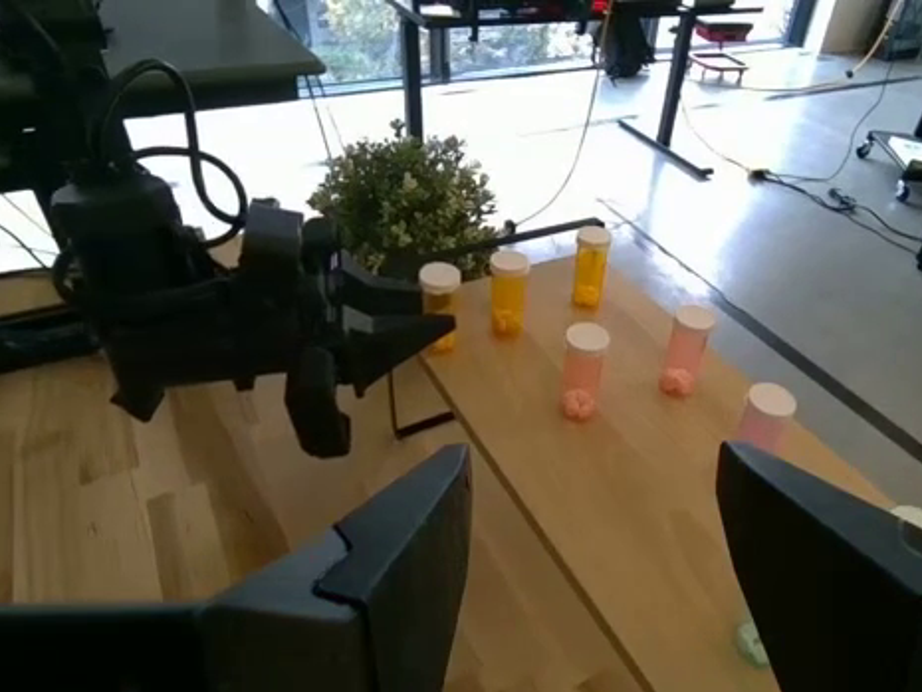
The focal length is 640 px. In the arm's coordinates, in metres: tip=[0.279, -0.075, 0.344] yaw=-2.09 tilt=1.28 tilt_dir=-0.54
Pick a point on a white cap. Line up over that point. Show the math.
White cap: at (441, 276)
Spot straight below the gripper: below the picture
Gap right in the picture ≈ -0.075 m
Gap up in the picture ≈ 0.326 m
Picture right, in the arm's axes = (cos(yaw), sin(yaw)) = (cos(-2.09), sin(-2.09)) = (-0.496, -0.868)
Picture up, in the arm's axes = (-sin(yaw), cos(yaw)) = (0.868, -0.496)
Move = gap right × picture right + gap up × picture up = -0.075 × (-0.496, -0.868) + 0.326 × (0.868, -0.496) = (0.320, -0.097) m
Target = tip + move = (0.279, -0.075) + (0.320, -0.097) = (0.599, -0.172) m
Distance to move = √(0.320² + (-0.097)²) = 0.334 m
Lined up to begin with (within 0.02 m)? 0.334 ≥ 0.02, so no
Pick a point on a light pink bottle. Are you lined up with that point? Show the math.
Light pink bottle: at (772, 403)
Spot straight below the gripper: below the picture
Gap right in the picture ≈ 0.124 m
Gap up in the picture ≈ 0.191 m
Picture right, in the arm's axes = (cos(yaw), sin(yaw)) = (cos(-2.09), sin(-2.09)) = (-0.496, -0.868)
Picture up, in the arm's axes = (-sin(yaw), cos(yaw)) = (0.868, -0.496)
Move = gap right × picture right + gap up × picture up = 0.124 × (-0.496, -0.868) + 0.191 × (0.868, -0.496) = (0.104, -0.202) m
Target = tip + move = (0.279, -0.075) + (0.104, -0.202) = (0.383, -0.277) m
Distance to move = √(0.104² + (-0.202)²) = 0.227 m
Lined up (within 0.02 m)? 0.227 ≥ 0.02, so no
